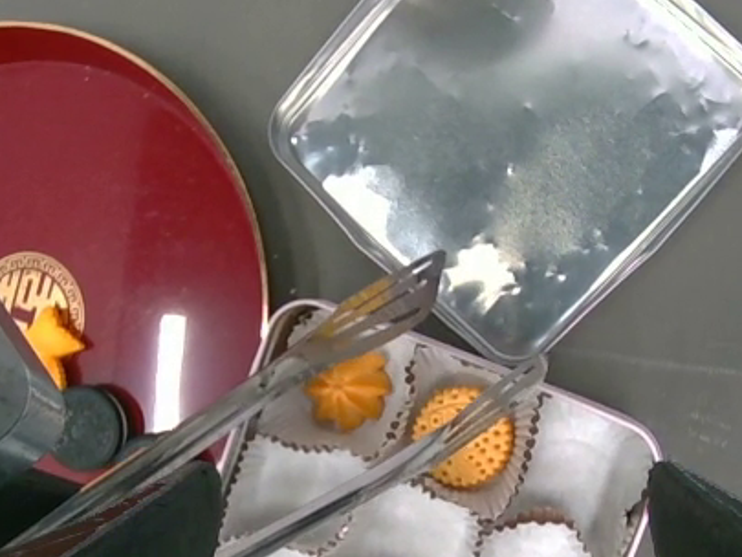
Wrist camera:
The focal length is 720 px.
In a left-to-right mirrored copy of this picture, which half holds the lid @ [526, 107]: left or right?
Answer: Left.
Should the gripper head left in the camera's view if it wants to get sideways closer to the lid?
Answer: No.
